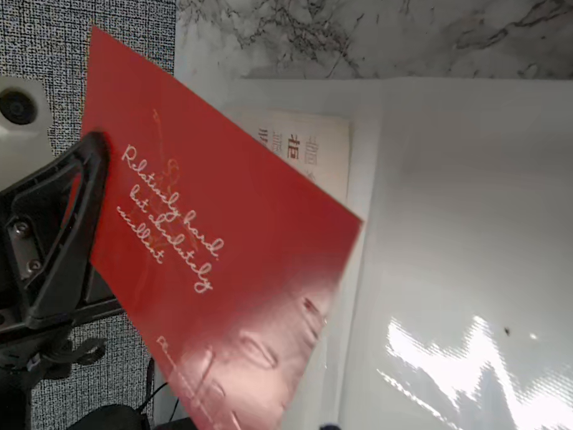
Check if the spot at (250, 392) is closer to camera than the spot at (474, 193).
(A) Yes
(B) No
Answer: (A)
Check if the spot at (131, 293) is closer to camera than the spot at (270, 218).
(A) Yes
(B) No
Answer: (B)
Check if the spot at (255, 235) is closer to camera than the spot at (547, 234).
(A) No
(B) Yes
Answer: (B)
Find the depth of the spot at (228, 369).
(A) 63 mm
(B) 120 mm
(C) 34 mm
(D) 225 mm
Answer: (B)
Estimate the real-world distance between the spot at (131, 293) and the spot at (228, 369).
(A) 53 mm
(B) 107 mm
Answer: (A)
Please estimate how far the spot at (547, 234) lies from the spot at (250, 392).
(A) 101 mm
(B) 201 mm
Answer: (A)
What's the spatial distance between the spot at (474, 193) and the spot at (270, 218)?
(A) 55 mm
(B) 85 mm
(C) 36 mm
(D) 129 mm
Answer: (B)
